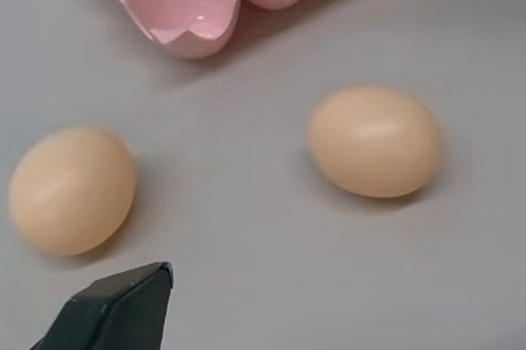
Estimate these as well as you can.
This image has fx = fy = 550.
What's the distance to the egg seen at 73,183 from the camera position in centimeters? Digits only. -> 18.2
the egg seen at 73,183, width
In centimeters, please. Digits only. -> 4.2
